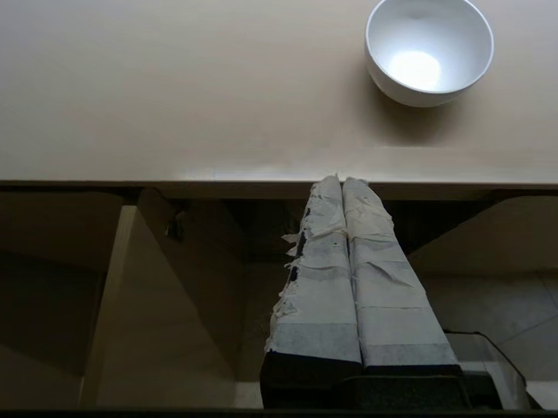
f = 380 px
Measured in 3D, the distance from the open cabinet seen at (129, 290) to the spot at pixel (391, 96) is 32.5 cm.
The spot at pixel (514, 275) lies at a distance from the spot at pixel (34, 128) of about 128.4 cm.
Taking the open cabinet seen at (129, 290) as the reference, the spot at pixel (496, 364) is farther away by 48.1 cm.
Looking through the camera, the spot at pixel (436, 157) is about 34.7 cm away.
